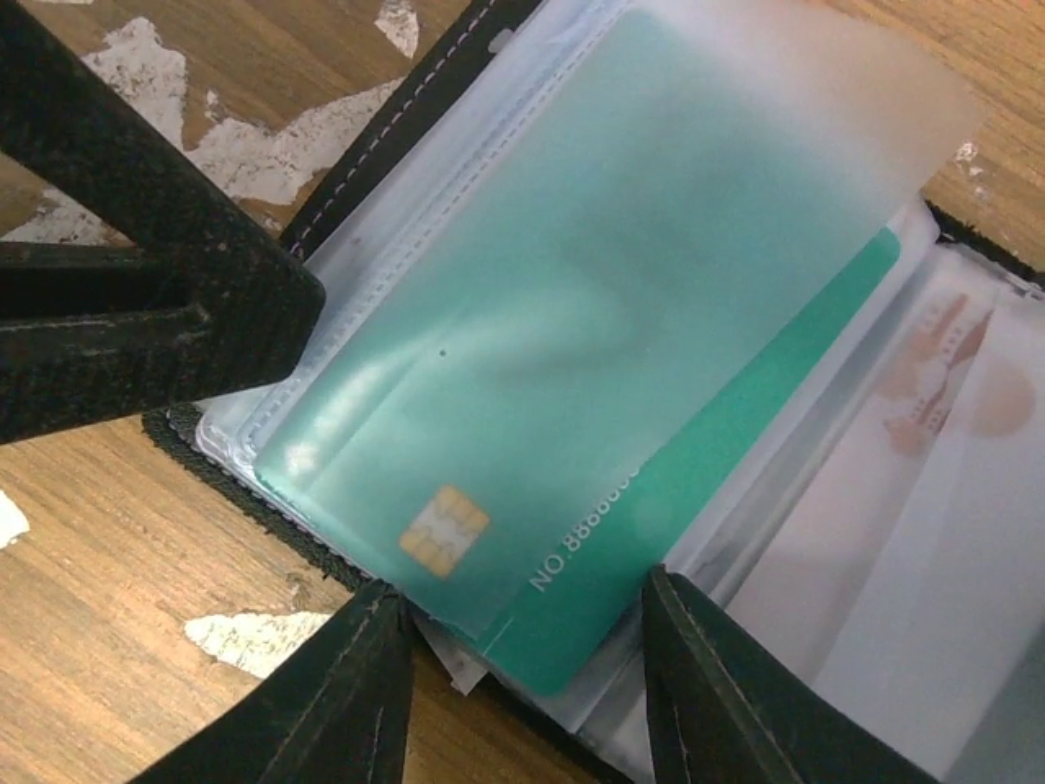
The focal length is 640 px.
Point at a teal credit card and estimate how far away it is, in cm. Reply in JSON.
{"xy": [585, 583], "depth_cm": 8.8}
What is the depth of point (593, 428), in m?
0.09
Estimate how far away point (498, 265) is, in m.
0.09
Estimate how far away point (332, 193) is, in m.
0.10
